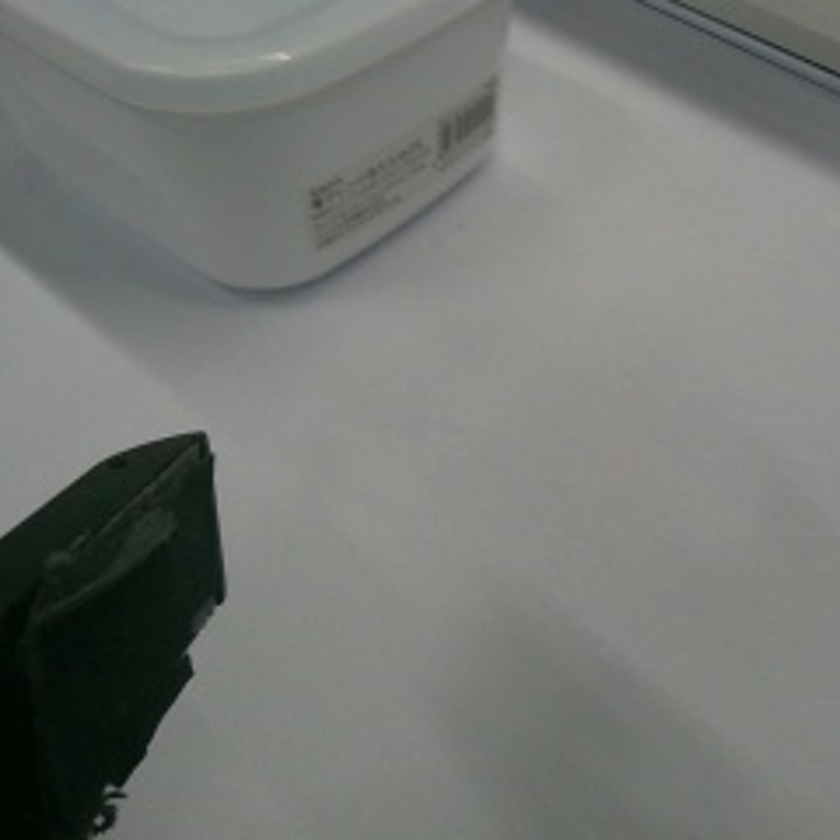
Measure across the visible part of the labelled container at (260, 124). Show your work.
Physical span ≈ 13.1 cm
Edge pixels: (26, 145), (491, 145)
Span in the image = 491 − 26 = 465 px
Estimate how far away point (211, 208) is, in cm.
16.9
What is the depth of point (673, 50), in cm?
27.6
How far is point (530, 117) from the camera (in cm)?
24.7
